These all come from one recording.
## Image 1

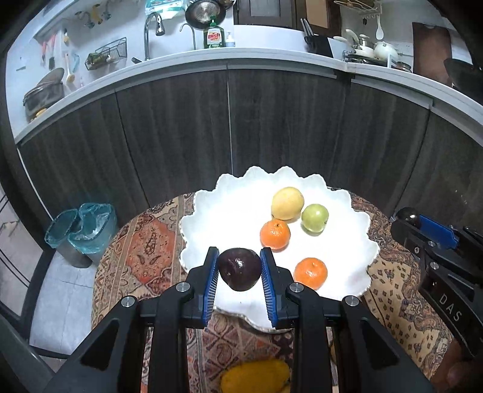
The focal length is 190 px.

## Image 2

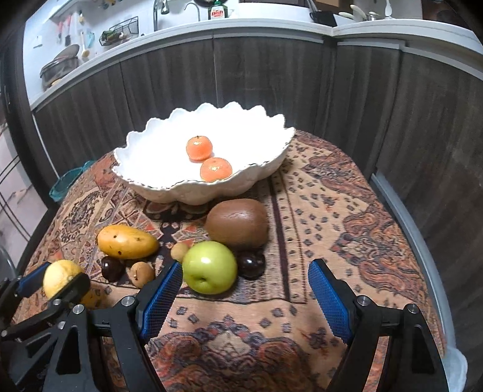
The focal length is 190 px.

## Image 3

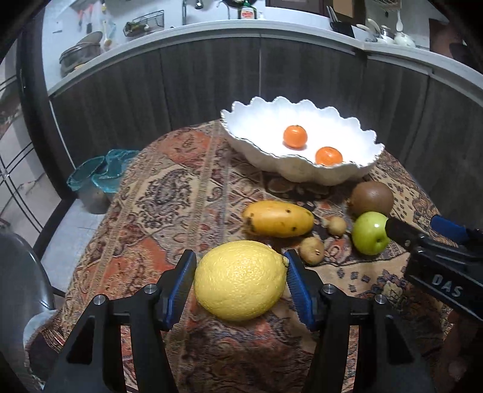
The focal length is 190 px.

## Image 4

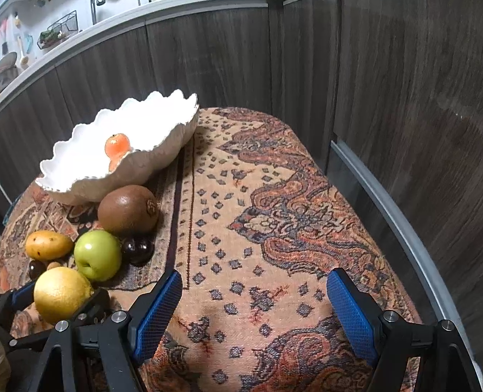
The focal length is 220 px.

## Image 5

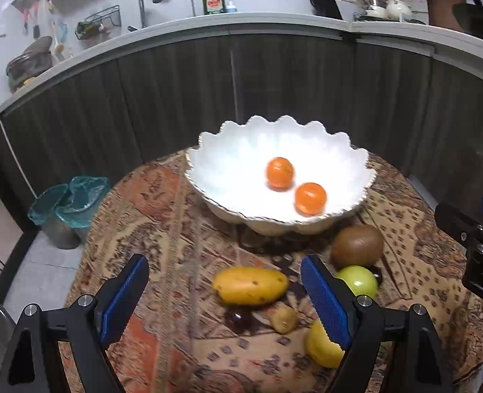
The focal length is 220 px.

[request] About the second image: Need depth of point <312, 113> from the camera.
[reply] ~69.6 cm
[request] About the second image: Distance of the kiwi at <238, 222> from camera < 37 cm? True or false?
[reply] True
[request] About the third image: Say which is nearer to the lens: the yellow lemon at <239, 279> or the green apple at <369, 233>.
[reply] The yellow lemon
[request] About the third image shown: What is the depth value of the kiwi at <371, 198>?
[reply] ~17.7 cm
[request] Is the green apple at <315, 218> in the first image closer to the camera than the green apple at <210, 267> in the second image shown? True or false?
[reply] False
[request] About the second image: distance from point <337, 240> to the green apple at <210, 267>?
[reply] ~14.6 cm
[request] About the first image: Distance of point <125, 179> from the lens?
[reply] ~68.7 cm
